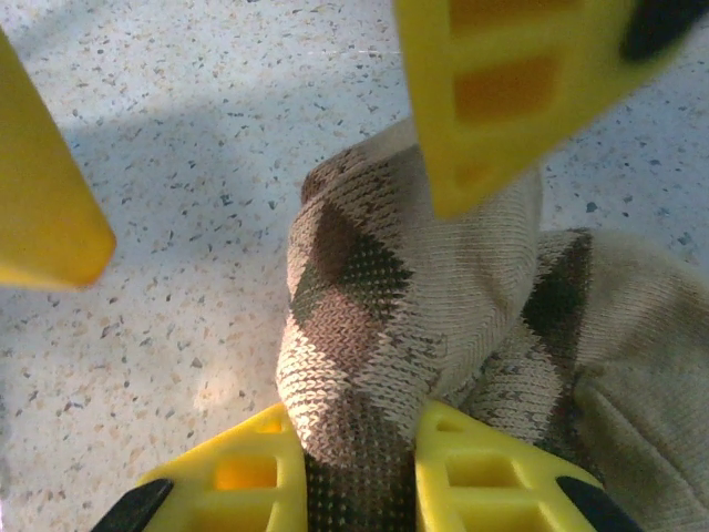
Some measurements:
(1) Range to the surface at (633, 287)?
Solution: It's 10.9 cm away.
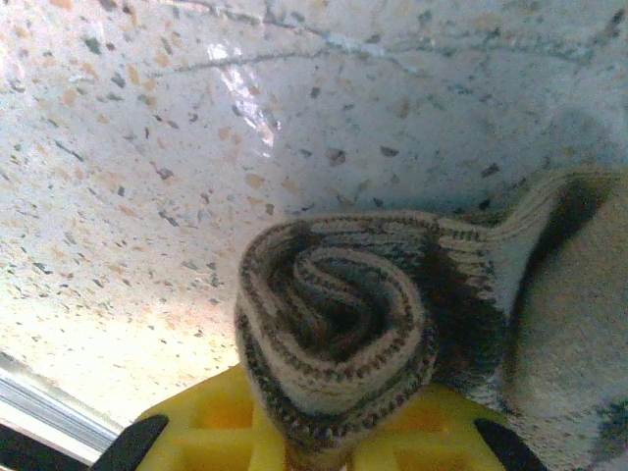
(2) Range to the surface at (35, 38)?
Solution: It's 6.4 cm away.
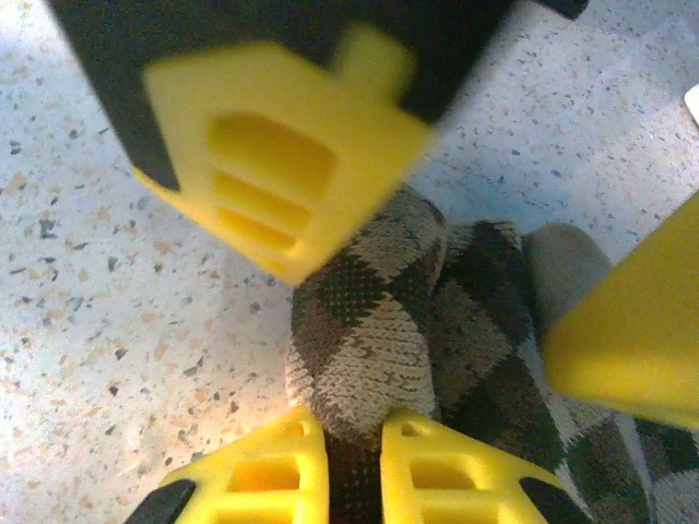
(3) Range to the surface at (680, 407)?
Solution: It's 7.0 cm away.
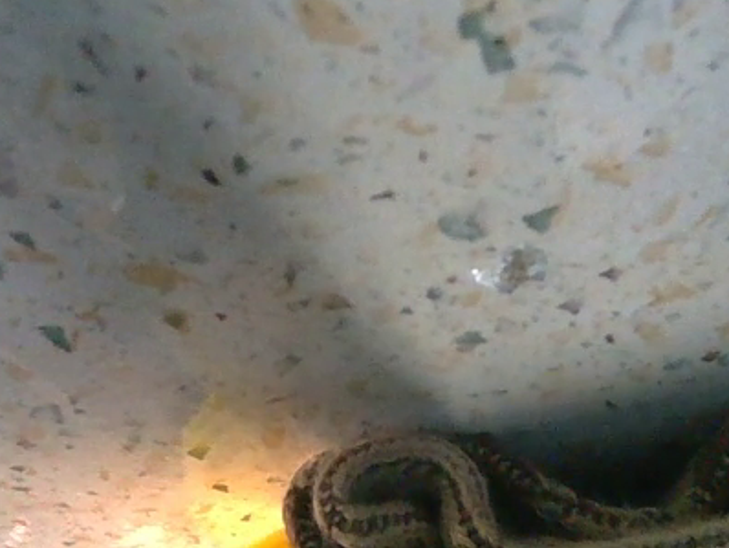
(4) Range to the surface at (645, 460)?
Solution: It's 8.6 cm away.
